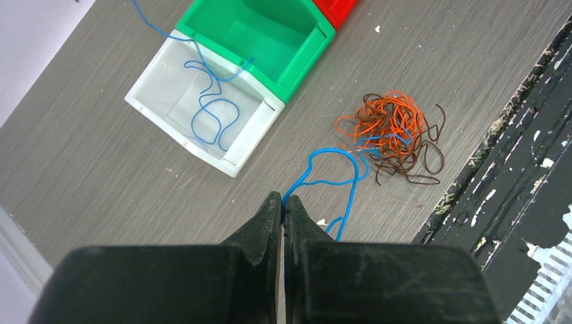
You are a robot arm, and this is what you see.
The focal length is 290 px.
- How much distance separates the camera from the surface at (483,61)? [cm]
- 36.5 cm.
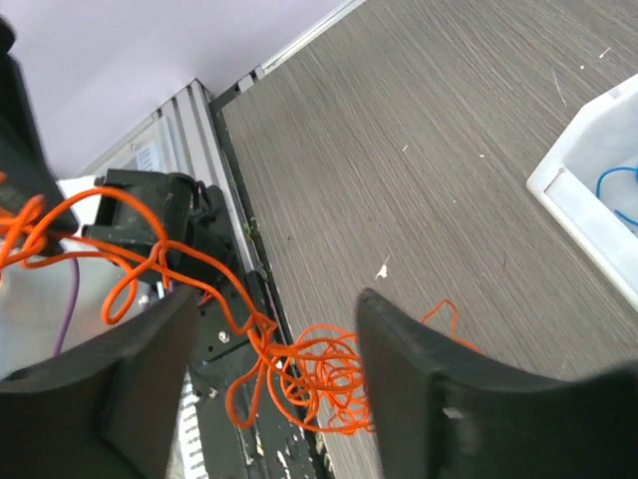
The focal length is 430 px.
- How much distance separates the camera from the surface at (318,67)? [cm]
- 51.2 cm.
